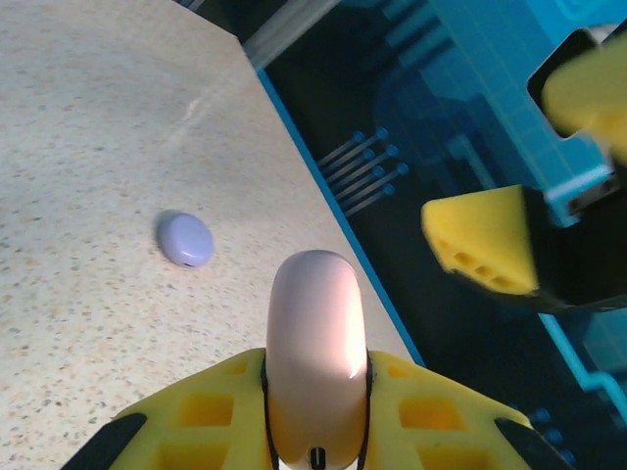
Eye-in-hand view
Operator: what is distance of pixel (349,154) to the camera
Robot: 0.705 m
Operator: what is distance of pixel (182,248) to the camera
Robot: 0.309 m
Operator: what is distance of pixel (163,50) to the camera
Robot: 0.469 m
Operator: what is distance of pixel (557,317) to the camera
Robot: 0.584 m
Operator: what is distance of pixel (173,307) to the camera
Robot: 0.295 m
